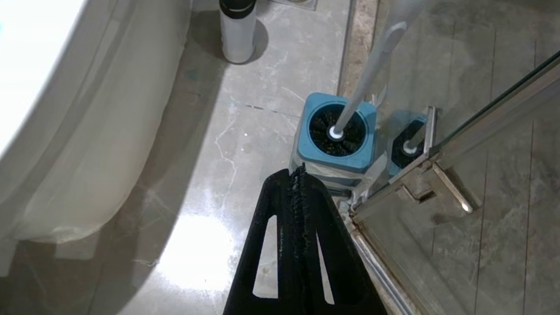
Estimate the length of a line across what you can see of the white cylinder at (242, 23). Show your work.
Real size: about 5.6 cm
Edge pixels: (221, 23), (255, 23)
Size in the image = 255 - 221 = 34 px
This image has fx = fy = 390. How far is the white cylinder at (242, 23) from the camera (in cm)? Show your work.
Distance = focal length * real size / size in the image = 390 * 5.6 / 34 = 64.2 cm
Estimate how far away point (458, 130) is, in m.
0.31
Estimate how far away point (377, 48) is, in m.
0.37
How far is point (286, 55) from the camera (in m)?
0.76
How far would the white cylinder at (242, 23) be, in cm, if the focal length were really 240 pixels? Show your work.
Distance = focal length * real size / size in the image = 240 * 5.6 / 34 = 39.5 cm
